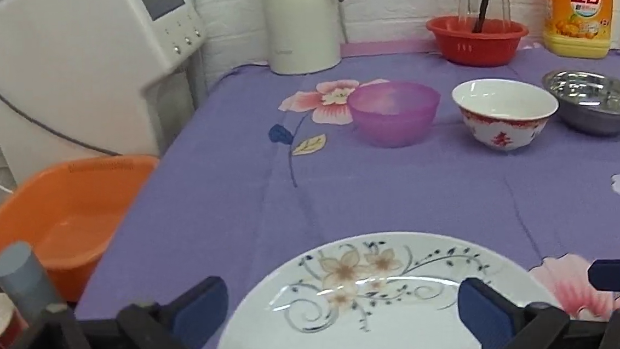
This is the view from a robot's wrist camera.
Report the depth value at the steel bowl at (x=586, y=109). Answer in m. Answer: Roughly 0.395m.
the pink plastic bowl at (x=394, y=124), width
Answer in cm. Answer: My estimate is 8.7cm.
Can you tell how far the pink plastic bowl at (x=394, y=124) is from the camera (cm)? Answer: 40.4cm from the camera.
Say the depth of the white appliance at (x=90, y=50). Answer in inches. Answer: Looks like 21.1in.
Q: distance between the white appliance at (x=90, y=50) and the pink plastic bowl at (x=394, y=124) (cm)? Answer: It's about 50.7cm.
